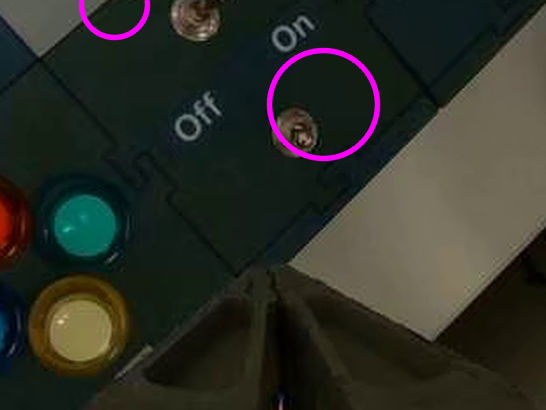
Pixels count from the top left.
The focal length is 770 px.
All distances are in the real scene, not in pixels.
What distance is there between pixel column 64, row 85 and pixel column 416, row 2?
0.133 m
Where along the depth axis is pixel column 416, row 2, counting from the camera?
0.287 m
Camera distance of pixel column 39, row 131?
0.246 m
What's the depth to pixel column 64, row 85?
0.248 m
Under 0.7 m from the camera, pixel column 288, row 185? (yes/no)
yes
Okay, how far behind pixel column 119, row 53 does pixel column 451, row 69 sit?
0.039 m
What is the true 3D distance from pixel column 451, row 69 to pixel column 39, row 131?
0.153 m
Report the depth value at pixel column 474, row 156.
0.308 m
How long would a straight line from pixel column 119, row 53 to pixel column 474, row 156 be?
0.146 m
